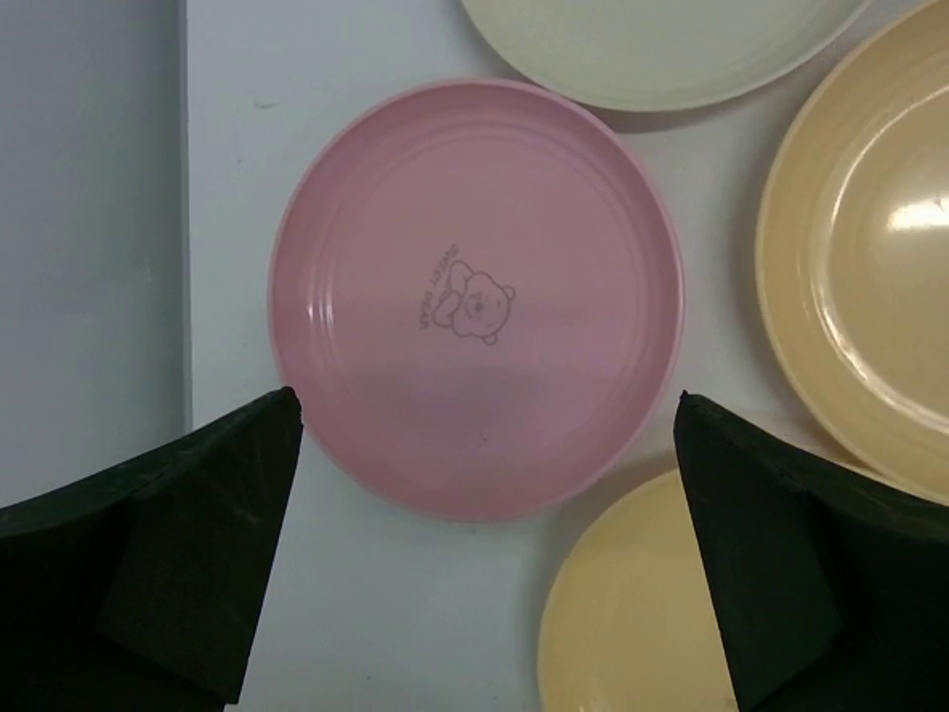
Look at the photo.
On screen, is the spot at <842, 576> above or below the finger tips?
The spot at <842, 576> appears below the finger tips in the photo.
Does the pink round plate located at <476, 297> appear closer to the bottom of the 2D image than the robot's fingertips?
No.
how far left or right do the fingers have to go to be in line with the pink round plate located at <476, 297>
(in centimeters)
Approximately 1.2 centimeters to the left.
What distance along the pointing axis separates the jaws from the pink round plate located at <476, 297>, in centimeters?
Something like 12.3 centimeters.
